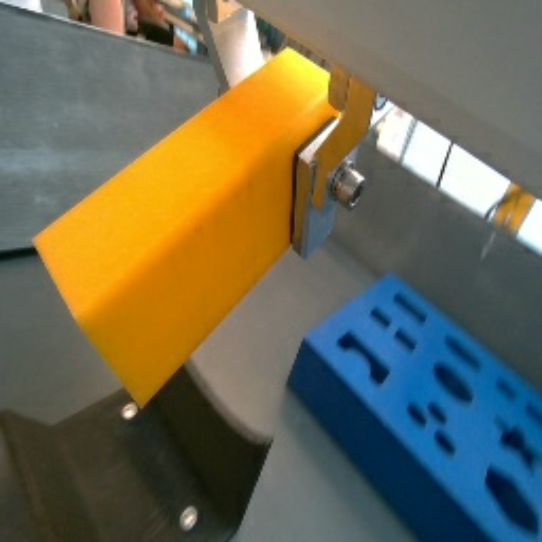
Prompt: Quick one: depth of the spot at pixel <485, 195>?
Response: 0.535 m.

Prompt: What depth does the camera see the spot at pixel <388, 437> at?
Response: 0.273 m.

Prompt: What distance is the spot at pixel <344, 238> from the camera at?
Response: 0.606 m.

